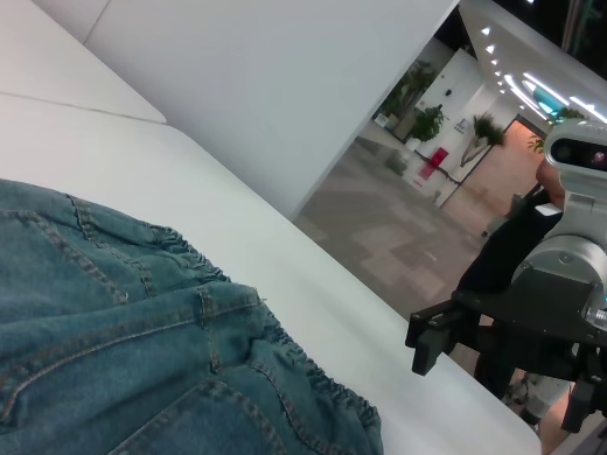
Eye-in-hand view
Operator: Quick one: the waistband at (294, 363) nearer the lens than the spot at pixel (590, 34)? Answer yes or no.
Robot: Yes.
